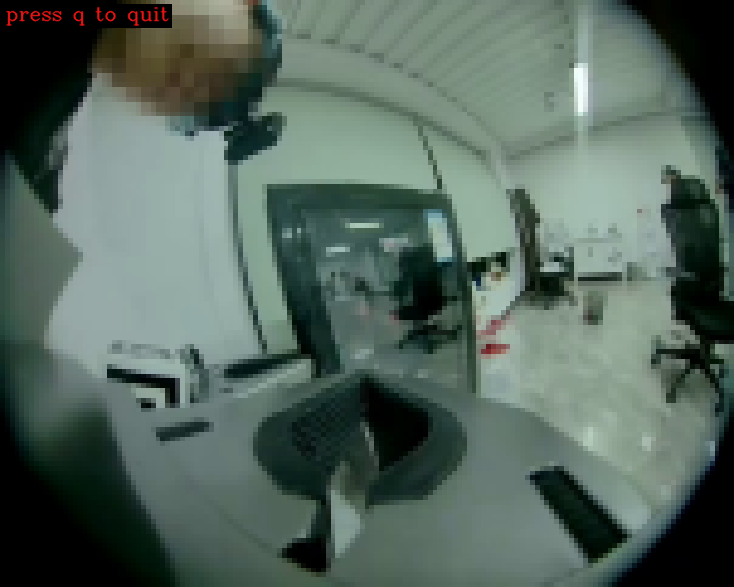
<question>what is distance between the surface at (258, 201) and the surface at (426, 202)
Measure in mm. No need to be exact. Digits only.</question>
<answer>917</answer>
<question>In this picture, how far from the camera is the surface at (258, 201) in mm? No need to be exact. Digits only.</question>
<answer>801</answer>
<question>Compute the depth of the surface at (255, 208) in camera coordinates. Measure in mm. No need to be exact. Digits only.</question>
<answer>792</answer>
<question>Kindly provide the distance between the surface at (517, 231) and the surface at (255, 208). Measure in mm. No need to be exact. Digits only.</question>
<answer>3555</answer>
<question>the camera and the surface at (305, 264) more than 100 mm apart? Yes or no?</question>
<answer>yes</answer>
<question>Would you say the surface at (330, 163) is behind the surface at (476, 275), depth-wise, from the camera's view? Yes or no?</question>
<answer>no</answer>
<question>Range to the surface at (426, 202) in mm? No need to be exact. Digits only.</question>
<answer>324</answer>
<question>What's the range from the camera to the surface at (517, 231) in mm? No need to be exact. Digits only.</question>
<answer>2319</answer>
